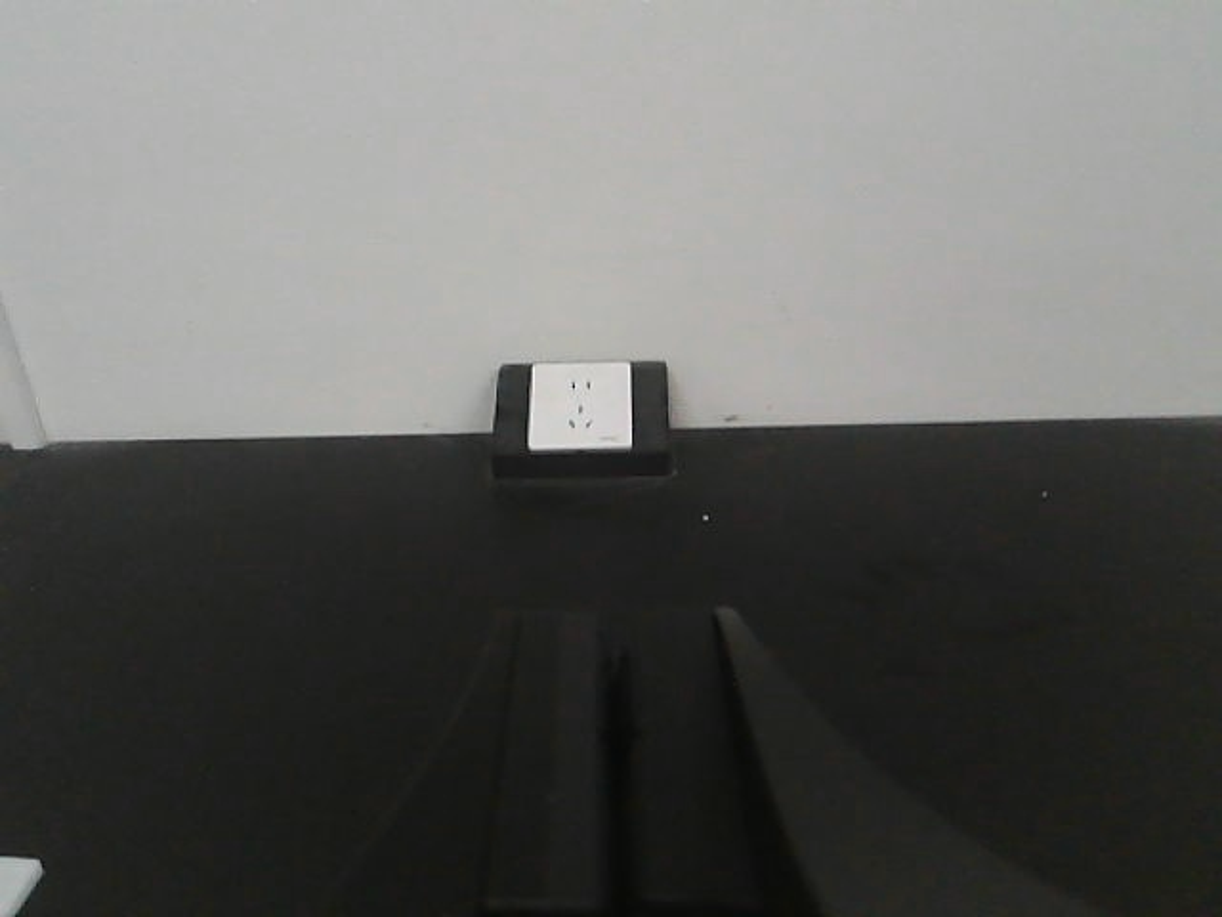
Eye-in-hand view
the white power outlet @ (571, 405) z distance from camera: 78.1 cm
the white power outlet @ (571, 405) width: 8.4 cm
